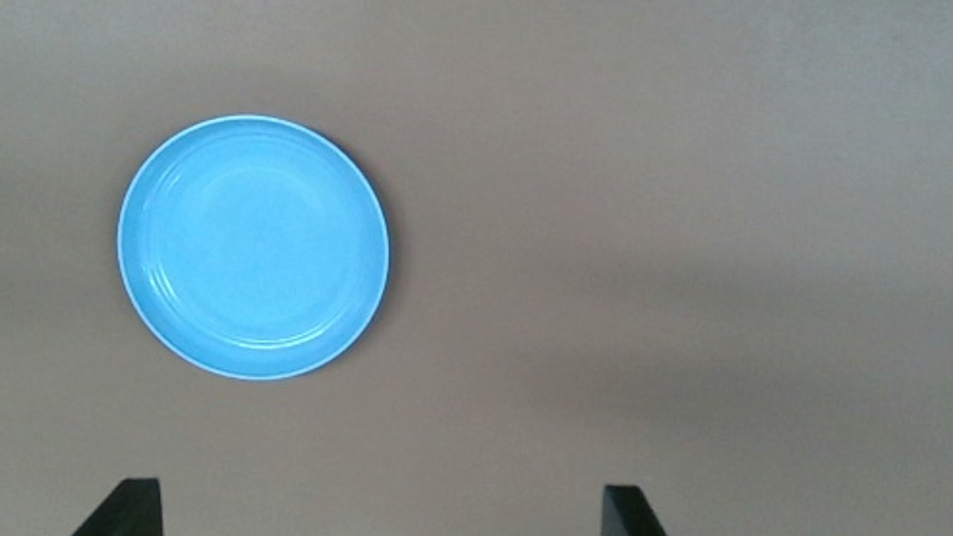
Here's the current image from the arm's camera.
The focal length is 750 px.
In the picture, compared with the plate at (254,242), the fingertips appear lower.
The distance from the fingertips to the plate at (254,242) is 41.7 centimeters.
